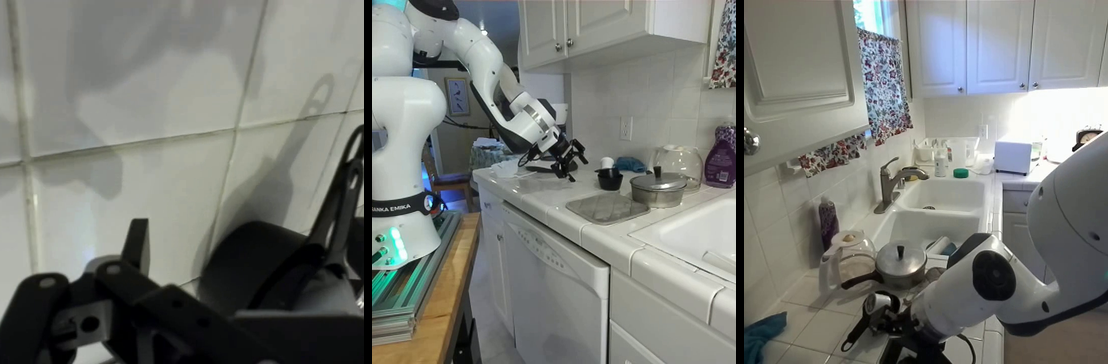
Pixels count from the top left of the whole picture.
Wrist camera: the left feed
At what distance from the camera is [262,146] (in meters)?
0.23

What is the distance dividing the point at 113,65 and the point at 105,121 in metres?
0.02

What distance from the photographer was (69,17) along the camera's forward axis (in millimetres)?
126

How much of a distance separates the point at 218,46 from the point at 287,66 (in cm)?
5.5

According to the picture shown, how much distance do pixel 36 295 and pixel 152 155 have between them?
93mm

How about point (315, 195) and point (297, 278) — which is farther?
point (315, 195)

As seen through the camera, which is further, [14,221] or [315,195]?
[315,195]

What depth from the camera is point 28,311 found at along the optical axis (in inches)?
3.70

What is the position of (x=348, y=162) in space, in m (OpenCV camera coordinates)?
(0.098, -0.012, 0.217)

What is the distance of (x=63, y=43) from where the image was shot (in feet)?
0.42

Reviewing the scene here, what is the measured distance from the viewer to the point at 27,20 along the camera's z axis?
0.12 meters

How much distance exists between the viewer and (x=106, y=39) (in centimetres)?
13.7

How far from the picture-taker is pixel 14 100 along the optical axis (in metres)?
0.13

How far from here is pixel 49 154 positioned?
14.6 centimetres

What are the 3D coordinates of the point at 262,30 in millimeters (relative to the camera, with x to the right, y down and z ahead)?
(40, -74, 182)

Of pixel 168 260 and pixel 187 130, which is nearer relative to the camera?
pixel 187 130

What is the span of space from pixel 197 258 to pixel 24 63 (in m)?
0.17

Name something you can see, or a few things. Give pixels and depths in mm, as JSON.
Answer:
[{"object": "black cup", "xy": [245, 263], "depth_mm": 232}]
